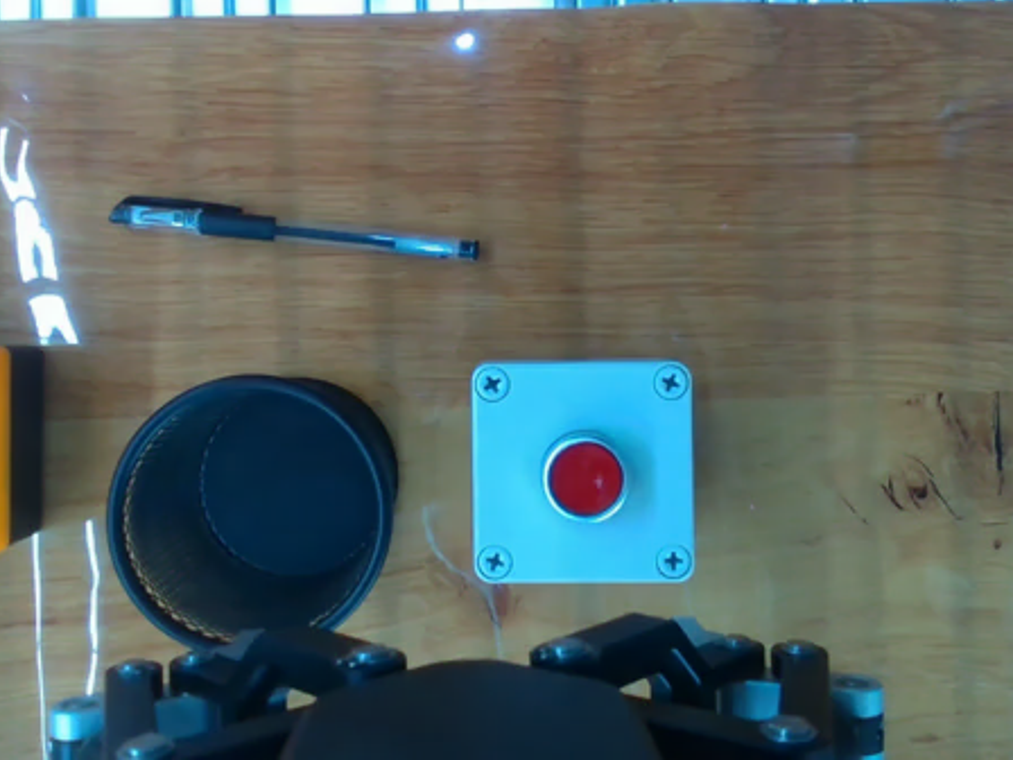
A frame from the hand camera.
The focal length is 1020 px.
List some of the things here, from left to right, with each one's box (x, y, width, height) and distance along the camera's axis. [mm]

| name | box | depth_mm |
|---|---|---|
| black pen | [109, 197, 370, 63] | 408 |
| white box red button | [470, 360, 224, 224] | 329 |

